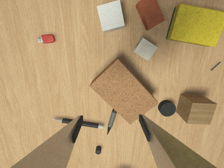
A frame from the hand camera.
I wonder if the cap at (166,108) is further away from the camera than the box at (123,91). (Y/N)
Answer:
Y.
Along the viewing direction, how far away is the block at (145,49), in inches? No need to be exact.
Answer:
10 in.
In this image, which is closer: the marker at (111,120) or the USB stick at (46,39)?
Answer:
The USB stick.
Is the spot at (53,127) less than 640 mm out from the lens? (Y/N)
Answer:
Y.
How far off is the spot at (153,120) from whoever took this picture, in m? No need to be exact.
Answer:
0.34 m.
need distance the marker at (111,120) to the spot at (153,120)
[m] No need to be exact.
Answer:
0.12 m.
